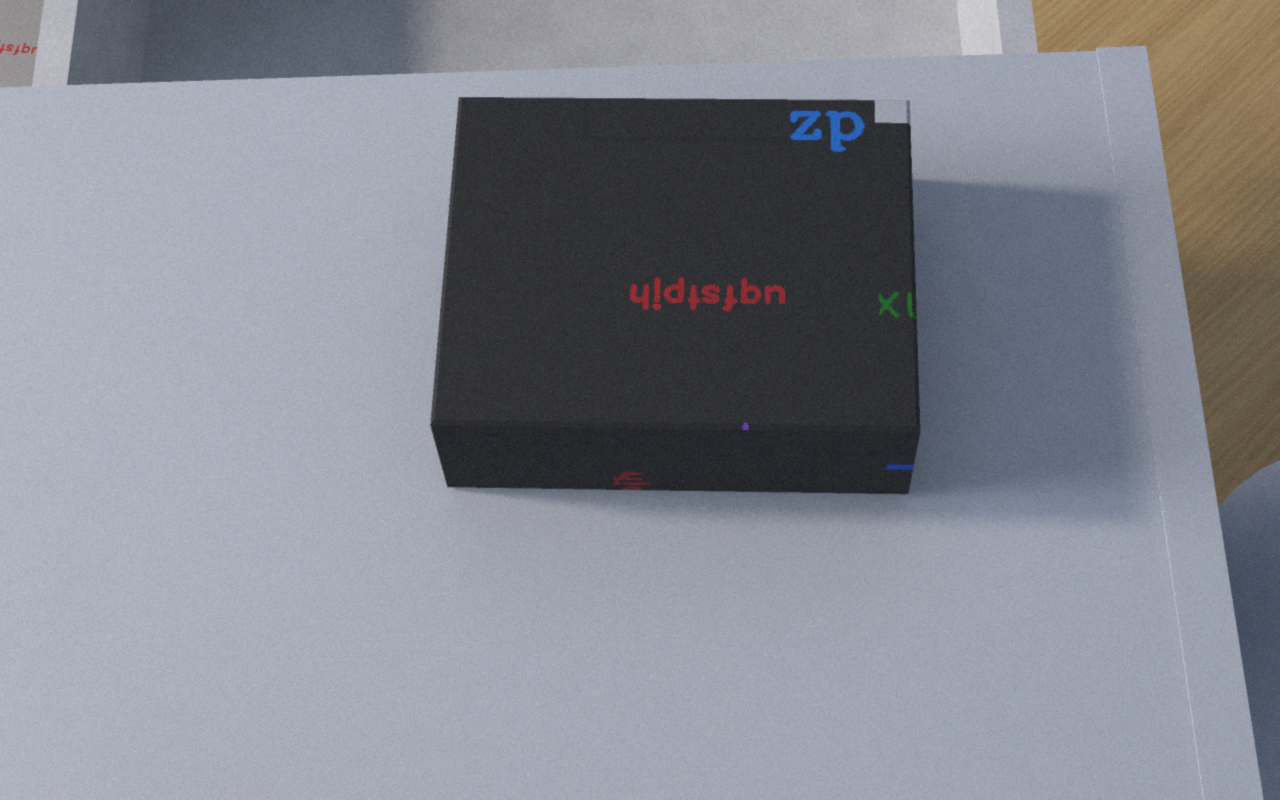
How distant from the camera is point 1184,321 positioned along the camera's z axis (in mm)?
412

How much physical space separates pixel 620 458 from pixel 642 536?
0.018 metres

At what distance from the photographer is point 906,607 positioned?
15.24 inches

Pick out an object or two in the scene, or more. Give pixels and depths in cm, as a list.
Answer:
- box (679, 296): 38.6 cm

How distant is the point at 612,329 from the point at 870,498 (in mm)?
60

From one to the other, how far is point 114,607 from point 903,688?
148 millimetres

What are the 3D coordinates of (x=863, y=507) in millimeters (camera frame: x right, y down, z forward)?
(42, 20, 397)

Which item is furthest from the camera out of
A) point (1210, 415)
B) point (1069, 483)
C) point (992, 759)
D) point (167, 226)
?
point (1210, 415)

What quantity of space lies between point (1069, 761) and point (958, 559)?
0.140ft

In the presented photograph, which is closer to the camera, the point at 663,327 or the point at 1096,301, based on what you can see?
the point at 663,327

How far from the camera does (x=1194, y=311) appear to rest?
79.8 centimetres

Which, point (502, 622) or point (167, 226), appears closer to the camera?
point (502, 622)

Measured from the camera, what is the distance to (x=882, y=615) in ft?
1.269

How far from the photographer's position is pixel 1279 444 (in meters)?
0.772

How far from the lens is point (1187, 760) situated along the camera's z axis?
0.372 meters

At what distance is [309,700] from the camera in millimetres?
383

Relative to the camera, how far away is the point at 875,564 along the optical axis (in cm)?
39.1

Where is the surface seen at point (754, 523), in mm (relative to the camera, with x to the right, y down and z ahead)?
(22, 23, 396)
